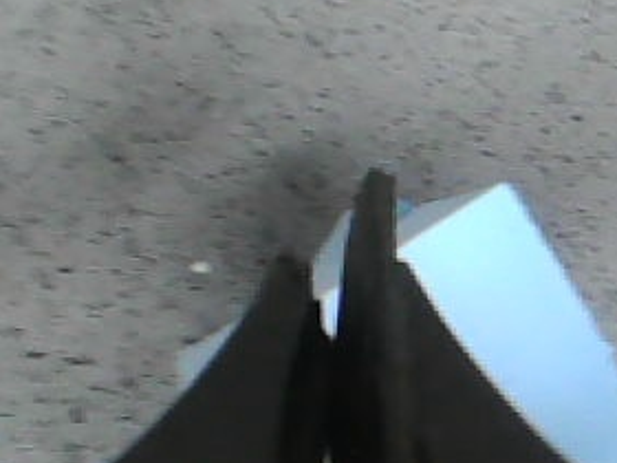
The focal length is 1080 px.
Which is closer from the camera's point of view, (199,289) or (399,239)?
(399,239)

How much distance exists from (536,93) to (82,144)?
0.125 metres

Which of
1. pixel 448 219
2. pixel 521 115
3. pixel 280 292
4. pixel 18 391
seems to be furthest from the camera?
pixel 521 115

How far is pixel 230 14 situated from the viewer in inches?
11.39

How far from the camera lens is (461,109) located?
29.6 centimetres

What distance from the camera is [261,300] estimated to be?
0.112 meters

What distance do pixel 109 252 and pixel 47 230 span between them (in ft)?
0.054

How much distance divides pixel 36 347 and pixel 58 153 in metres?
0.049

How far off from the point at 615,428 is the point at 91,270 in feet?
0.489

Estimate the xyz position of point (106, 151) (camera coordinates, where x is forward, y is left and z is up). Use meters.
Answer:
(0.283, 0.052, 0.021)

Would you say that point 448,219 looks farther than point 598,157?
No

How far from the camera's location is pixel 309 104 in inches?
11.44

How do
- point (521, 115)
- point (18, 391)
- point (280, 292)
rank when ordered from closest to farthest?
1. point (280, 292)
2. point (18, 391)
3. point (521, 115)

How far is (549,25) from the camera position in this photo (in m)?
0.301

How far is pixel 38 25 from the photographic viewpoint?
11.12 inches

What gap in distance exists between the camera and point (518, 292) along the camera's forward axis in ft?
0.579

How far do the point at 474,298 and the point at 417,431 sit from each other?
0.093 m

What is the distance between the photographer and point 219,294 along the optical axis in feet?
0.935

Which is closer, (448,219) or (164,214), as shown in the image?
(448,219)

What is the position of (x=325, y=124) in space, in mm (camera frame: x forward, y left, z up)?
(291, -4, 29)

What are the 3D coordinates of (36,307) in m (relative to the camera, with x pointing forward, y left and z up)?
(0.280, 0.068, -0.018)

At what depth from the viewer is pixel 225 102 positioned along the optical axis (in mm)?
288

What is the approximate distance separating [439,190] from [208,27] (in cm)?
7.7
